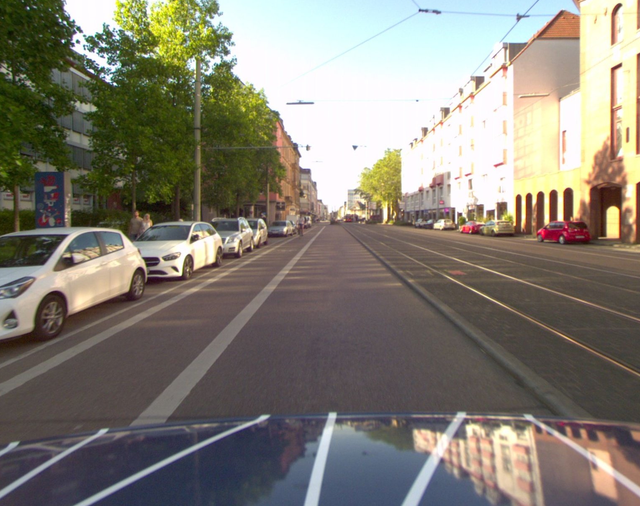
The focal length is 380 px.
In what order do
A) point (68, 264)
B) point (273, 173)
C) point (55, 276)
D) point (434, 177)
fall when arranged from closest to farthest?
point (55, 276), point (68, 264), point (273, 173), point (434, 177)

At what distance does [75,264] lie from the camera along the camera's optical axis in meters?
6.25

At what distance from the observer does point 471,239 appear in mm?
38086

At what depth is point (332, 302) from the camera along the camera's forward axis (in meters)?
10.1

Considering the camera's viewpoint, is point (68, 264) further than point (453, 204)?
No

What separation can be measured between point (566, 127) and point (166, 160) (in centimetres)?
3335

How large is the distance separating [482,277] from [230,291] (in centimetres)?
858

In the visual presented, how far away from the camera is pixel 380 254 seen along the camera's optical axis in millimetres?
23282

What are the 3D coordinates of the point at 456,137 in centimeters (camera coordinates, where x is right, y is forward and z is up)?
(1790, 4802, 1515)

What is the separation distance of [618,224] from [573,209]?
2883 mm

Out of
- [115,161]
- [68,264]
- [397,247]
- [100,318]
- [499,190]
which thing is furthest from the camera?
[499,190]

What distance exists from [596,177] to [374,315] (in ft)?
73.8

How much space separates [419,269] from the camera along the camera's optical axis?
612 inches

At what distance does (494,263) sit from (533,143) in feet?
73.8

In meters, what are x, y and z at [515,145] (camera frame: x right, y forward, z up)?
(18.04, 33.63, 9.84)

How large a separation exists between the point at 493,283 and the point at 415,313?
5.18m

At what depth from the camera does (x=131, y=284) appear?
7.71 metres

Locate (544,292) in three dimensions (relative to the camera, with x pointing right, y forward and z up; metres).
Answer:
(6.12, 10.25, -1.05)

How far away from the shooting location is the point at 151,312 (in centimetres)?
752

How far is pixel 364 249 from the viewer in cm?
2769

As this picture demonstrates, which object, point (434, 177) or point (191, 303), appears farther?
point (434, 177)

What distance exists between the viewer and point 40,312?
530 centimetres
